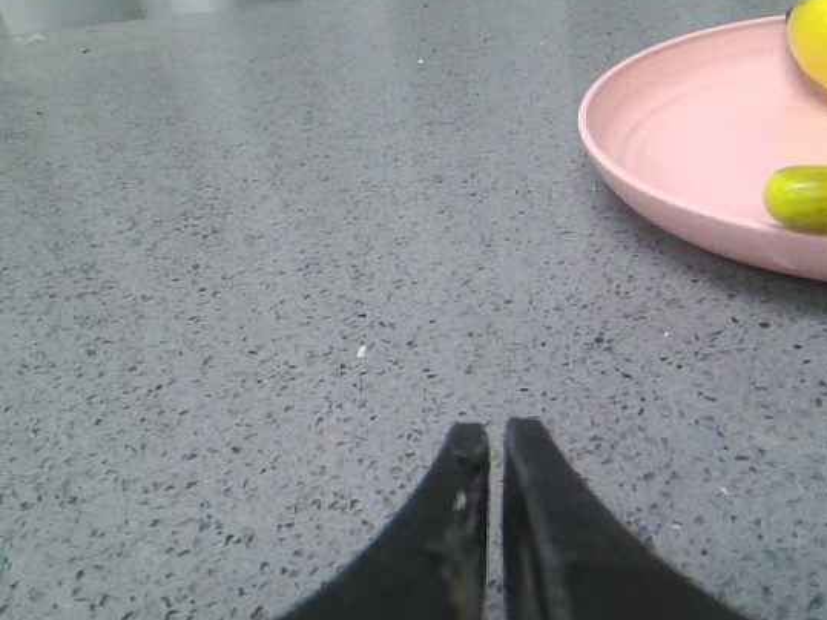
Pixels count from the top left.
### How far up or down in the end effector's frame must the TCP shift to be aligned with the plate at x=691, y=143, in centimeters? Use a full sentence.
For the arm to point straight at the plate at x=691, y=143, its up/down shift in the end effector's frame is 2.3 centimeters up.

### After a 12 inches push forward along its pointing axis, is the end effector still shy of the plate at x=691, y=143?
nope

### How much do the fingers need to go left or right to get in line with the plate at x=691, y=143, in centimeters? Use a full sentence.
The left/right gap between the gripper fingers and the plate at x=691, y=143 measures 8.3 centimeters right.

